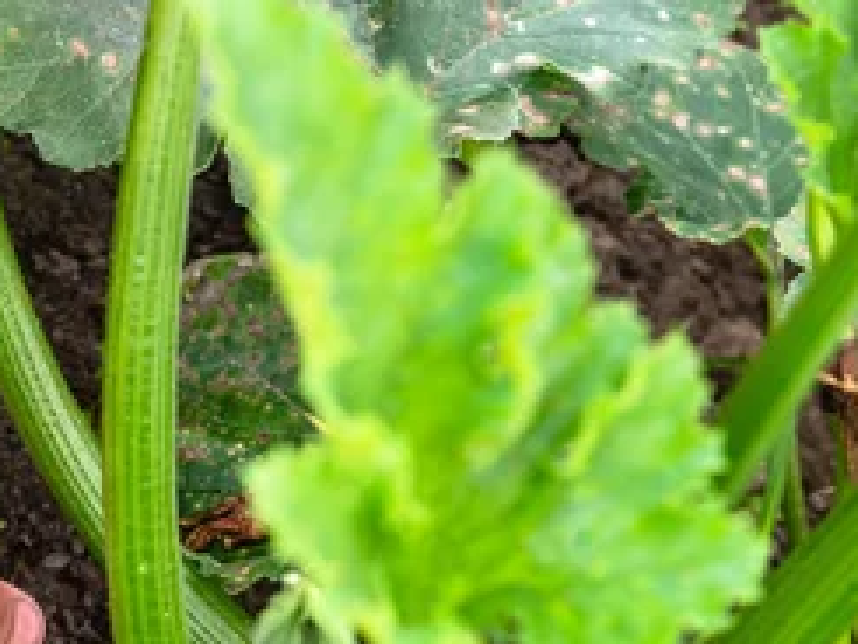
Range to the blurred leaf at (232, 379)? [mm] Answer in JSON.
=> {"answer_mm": 1047}
